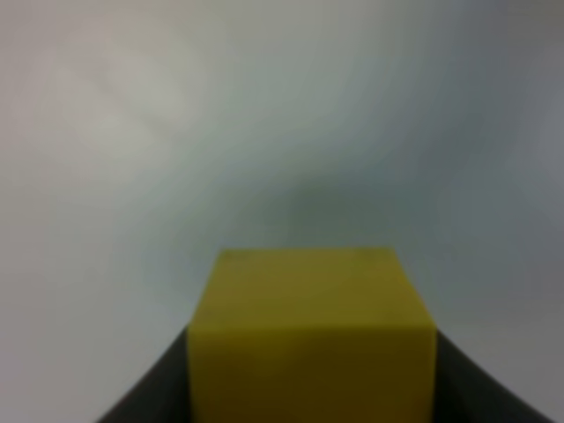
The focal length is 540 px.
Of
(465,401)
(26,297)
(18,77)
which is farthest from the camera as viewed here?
(26,297)

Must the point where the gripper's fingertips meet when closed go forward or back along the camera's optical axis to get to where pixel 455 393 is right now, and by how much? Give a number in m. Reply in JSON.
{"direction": "back", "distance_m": 0.024}

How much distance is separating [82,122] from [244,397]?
0.11 m

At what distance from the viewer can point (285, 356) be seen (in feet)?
0.32

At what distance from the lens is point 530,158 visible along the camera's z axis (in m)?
0.18

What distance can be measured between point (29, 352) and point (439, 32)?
0.17m

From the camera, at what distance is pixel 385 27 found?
0.16 meters

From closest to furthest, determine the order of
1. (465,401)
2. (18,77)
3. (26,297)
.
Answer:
(465,401)
(18,77)
(26,297)

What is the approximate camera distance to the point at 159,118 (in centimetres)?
16.9

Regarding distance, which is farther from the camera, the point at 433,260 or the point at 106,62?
the point at 433,260

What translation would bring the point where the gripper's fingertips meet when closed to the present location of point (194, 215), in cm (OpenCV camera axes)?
(-3.2, -2.9, 5.8)

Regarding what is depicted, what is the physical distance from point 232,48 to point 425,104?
0.06 m

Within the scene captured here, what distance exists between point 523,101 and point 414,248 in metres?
0.06

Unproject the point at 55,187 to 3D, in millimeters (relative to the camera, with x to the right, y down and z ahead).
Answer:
(-72, -8, 171)

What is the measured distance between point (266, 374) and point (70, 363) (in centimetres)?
11.8

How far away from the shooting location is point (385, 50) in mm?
166

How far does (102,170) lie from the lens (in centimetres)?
17.2

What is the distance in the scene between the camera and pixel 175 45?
16.3cm

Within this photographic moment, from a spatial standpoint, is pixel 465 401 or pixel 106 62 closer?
pixel 465 401

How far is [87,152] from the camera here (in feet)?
0.56

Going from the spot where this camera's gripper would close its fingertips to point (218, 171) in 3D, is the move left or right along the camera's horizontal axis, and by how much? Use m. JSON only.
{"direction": "left", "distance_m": 0.024}

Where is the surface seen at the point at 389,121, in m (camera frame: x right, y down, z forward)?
(0.034, -0.029, 0.172)

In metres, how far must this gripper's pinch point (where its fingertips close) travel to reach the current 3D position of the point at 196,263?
0.07

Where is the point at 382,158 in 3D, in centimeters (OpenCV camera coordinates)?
(3.2, -1.8, 17.6)

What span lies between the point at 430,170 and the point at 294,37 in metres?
0.06

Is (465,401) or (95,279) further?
(95,279)

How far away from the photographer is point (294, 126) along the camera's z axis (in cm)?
17.2
